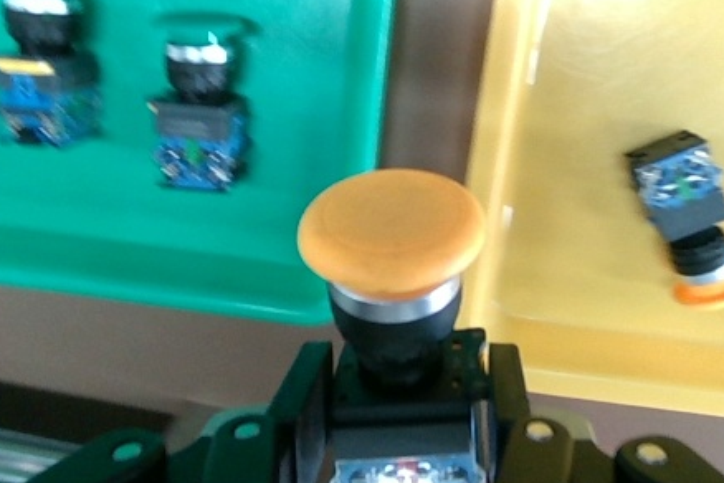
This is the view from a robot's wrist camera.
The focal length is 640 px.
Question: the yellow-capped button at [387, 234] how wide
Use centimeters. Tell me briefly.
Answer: The width of the yellow-capped button at [387, 234] is 3.8 cm.

